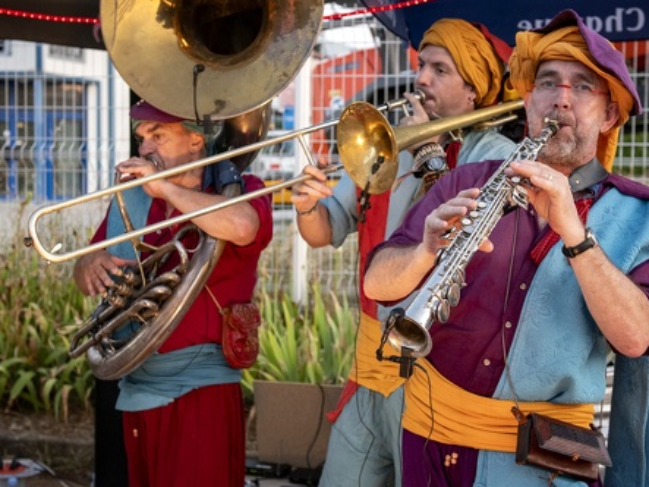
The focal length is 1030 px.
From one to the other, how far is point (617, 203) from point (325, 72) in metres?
4.97

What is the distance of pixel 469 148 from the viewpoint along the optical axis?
326 centimetres

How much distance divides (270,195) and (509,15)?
5.56 feet

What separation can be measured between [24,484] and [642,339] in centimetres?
428

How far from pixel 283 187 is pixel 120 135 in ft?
15.2

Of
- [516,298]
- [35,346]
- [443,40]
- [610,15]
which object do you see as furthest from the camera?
[35,346]

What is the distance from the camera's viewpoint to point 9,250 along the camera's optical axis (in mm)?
7230

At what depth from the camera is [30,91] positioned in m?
7.66

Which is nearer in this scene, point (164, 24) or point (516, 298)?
point (516, 298)

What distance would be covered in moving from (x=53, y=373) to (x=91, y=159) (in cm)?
194

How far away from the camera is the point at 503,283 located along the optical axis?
250 centimetres

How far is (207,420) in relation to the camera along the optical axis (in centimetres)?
349

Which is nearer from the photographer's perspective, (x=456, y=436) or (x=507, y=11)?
(x=456, y=436)

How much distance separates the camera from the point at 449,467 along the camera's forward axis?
255 centimetres

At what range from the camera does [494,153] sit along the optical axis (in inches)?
124

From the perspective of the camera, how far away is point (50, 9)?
4921 millimetres

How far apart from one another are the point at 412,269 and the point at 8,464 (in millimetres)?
3558

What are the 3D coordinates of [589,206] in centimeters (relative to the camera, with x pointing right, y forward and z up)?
(65, 252, 9)

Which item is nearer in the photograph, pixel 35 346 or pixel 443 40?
pixel 443 40

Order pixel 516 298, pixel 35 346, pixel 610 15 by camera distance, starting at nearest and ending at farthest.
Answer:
pixel 516 298
pixel 610 15
pixel 35 346

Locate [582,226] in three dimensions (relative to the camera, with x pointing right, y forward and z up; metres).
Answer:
(0.57, 2.26, 0.04)

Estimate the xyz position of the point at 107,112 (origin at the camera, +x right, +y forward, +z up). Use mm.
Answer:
(-1572, 7577, 952)

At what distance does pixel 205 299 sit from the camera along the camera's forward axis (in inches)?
139
